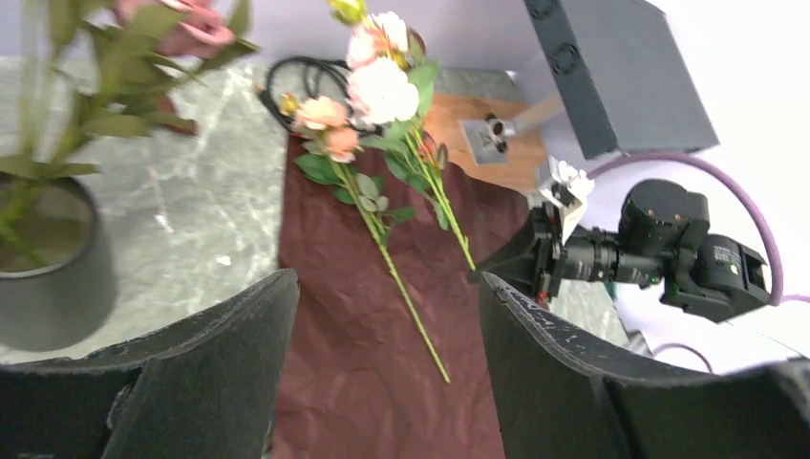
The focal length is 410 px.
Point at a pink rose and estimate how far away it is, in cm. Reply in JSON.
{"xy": [322, 114], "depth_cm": 54.2}
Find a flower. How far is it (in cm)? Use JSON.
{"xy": [383, 98], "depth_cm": 36.3}
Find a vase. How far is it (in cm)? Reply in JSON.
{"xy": [57, 286], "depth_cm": 24.2}
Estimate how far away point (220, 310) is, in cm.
10.3
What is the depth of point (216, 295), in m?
0.468
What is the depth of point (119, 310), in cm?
41.2
